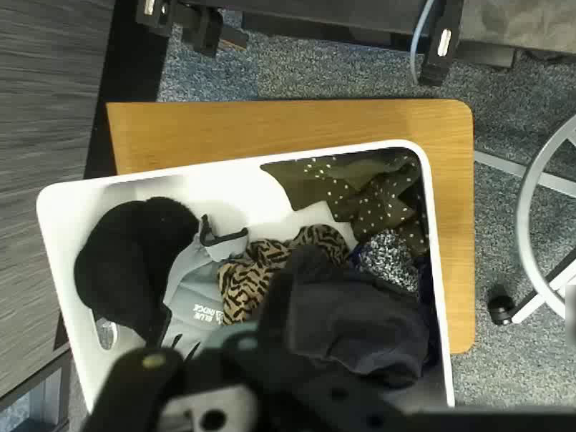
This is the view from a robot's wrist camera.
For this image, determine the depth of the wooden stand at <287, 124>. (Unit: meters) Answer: 0.629 meters.
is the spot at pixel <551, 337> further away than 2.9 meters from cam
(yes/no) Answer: No.
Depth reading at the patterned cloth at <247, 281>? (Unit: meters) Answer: 0.608 meters.
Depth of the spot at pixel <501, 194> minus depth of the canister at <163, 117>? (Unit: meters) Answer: Not in the image.
